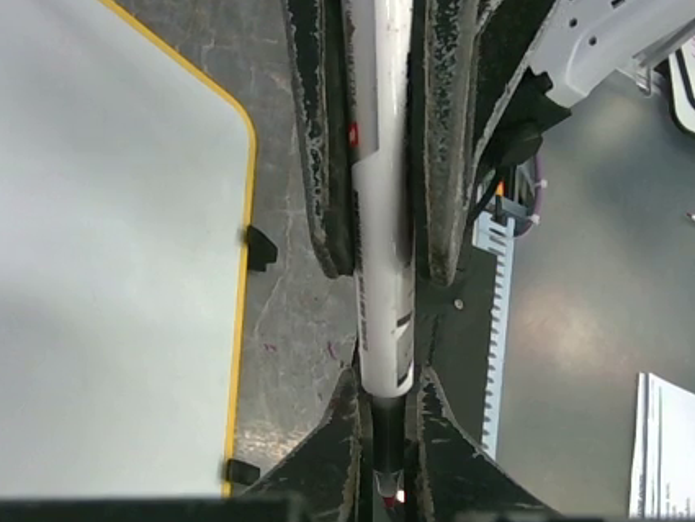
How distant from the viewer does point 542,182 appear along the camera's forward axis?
61.4 centimetres

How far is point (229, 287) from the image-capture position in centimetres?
41.9

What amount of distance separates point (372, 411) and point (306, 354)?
0.34m

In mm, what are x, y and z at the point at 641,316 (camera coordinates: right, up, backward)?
(295, -56, -618)

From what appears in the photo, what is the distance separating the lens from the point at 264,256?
44.8 cm

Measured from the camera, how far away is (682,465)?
56.3cm

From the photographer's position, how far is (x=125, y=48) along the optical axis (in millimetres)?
389

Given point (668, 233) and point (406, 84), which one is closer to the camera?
point (406, 84)

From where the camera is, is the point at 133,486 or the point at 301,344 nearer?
the point at 133,486

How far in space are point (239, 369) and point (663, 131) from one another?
23.64 inches

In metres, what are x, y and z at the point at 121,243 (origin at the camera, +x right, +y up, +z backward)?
(-0.120, 0.009, -0.355)

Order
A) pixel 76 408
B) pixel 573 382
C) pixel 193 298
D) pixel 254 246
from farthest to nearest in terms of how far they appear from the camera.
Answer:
pixel 573 382 > pixel 254 246 > pixel 193 298 > pixel 76 408

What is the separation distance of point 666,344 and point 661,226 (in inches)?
5.59

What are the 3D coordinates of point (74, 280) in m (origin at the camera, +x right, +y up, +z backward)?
(-0.133, -0.010, -0.324)

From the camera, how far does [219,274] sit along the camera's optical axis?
16.30 inches

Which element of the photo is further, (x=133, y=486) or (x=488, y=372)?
(x=488, y=372)

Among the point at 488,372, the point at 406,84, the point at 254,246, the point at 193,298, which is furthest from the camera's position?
the point at 488,372

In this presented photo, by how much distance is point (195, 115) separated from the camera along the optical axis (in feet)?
1.41

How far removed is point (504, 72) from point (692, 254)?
2.185ft

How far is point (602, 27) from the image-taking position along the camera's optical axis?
0.40 meters

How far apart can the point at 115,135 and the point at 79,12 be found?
0.07m

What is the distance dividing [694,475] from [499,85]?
0.58 meters

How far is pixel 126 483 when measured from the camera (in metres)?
0.32
